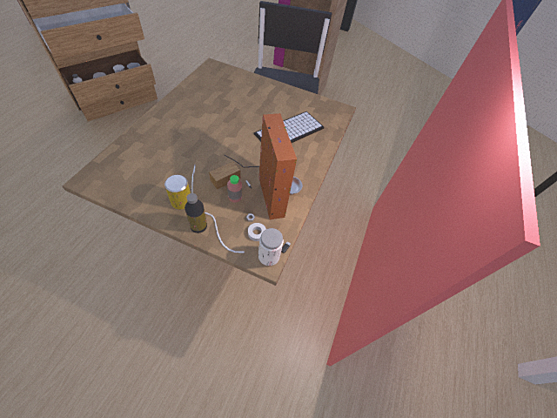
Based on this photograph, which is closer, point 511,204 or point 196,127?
point 511,204

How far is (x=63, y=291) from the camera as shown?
1525 mm

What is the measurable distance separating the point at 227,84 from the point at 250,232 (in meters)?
0.873

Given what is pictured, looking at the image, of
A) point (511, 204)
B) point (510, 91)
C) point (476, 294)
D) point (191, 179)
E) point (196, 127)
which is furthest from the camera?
point (476, 294)

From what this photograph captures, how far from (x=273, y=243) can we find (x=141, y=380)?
3.314 feet

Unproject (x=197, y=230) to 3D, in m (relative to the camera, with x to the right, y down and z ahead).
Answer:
(-0.269, 0.071, 1.000)

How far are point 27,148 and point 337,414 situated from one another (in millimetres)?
2472

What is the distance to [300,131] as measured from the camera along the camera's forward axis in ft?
4.385

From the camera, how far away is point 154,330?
4.792 ft

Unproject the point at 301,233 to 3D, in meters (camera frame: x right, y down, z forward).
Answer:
(0.143, 0.154, 1.851)

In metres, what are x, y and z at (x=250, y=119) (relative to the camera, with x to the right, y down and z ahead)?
(-0.130, -0.410, 1.372)

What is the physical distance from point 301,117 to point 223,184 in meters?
0.533

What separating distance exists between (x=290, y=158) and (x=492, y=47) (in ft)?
2.339

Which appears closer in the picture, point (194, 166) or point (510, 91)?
point (510, 91)

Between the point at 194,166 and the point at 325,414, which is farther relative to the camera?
the point at 325,414

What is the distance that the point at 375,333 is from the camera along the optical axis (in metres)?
0.908

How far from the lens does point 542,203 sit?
219.2cm

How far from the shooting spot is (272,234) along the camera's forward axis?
2.923 ft

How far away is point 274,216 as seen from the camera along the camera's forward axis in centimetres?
106.1

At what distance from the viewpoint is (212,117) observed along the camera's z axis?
1355 mm

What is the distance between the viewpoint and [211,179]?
1124 millimetres

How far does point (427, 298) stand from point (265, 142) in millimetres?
619

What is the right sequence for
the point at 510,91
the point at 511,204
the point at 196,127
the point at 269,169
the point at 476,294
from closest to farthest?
1. the point at 511,204
2. the point at 510,91
3. the point at 269,169
4. the point at 196,127
5. the point at 476,294
